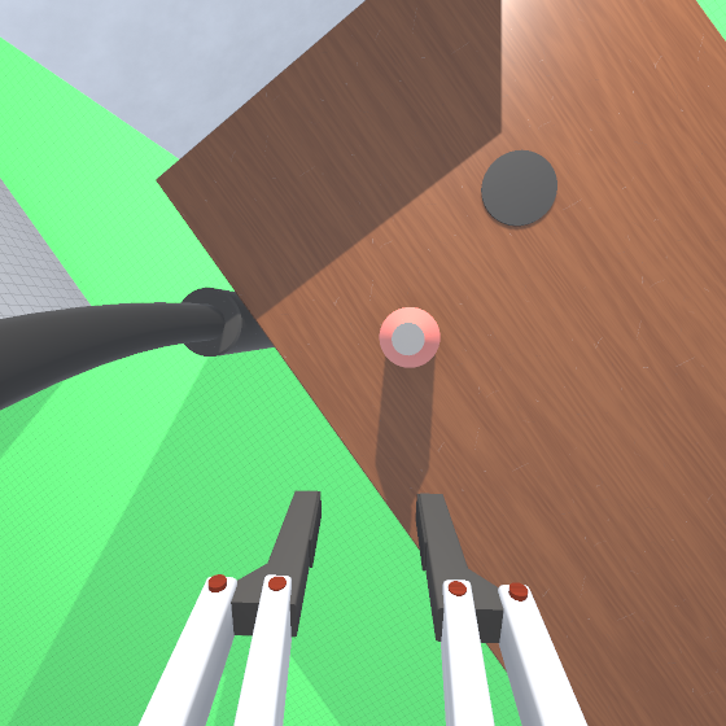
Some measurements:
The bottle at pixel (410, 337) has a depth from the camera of 16.9 inches.
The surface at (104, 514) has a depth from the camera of 65.9 inches.
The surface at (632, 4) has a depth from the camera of 21.1 inches.
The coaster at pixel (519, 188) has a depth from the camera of 22.1 inches.
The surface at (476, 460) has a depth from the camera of 23.6 inches.
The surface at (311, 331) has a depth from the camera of 24.1 inches.
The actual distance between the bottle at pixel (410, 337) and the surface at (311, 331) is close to 8.4 inches.
